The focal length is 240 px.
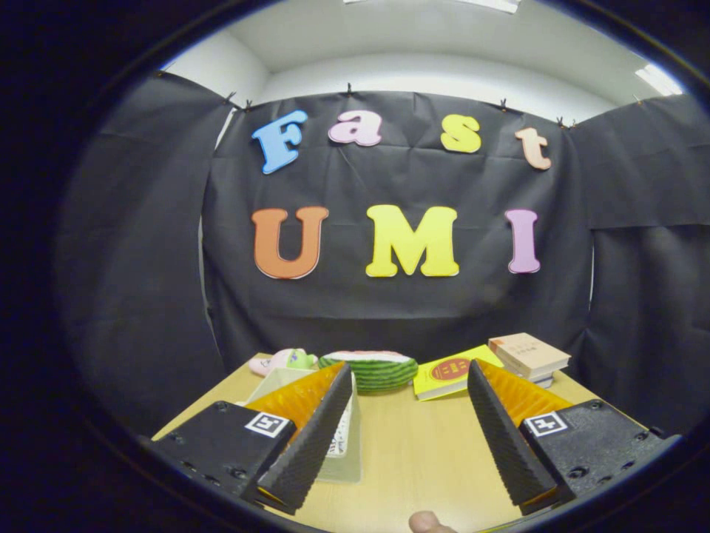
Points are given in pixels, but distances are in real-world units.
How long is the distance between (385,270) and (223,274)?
28.35 inches

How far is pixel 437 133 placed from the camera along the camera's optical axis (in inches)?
32.87

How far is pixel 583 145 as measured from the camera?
23.98 inches

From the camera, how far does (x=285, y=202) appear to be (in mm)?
939

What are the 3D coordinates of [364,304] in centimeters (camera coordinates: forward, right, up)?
(88.3, 3.2, -16.2)

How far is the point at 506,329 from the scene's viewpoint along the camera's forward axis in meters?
0.801

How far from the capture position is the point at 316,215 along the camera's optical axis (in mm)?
914

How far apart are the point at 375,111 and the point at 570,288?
1.313 m

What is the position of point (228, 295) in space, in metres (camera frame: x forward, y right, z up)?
(0.982, -0.599, -0.147)

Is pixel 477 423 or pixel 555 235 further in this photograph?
pixel 555 235

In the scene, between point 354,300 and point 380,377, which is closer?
point 380,377

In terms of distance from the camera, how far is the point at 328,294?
905 mm

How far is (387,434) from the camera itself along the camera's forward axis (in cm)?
41.8

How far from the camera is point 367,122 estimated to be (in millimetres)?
880

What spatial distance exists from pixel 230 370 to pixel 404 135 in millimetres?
1511

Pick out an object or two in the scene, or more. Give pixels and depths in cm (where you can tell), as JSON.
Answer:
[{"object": "light wooden table", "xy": [416, 451]}, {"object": "person", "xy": [427, 523]}, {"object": "yellow book", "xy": [449, 373], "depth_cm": 59.5}, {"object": "clear plastic storage box", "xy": [345, 440]}, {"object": "watermelon-slice toy", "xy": [369, 369], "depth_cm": 59.0}]

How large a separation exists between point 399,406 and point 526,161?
121.3 centimetres

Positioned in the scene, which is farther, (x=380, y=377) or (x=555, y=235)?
(x=555, y=235)
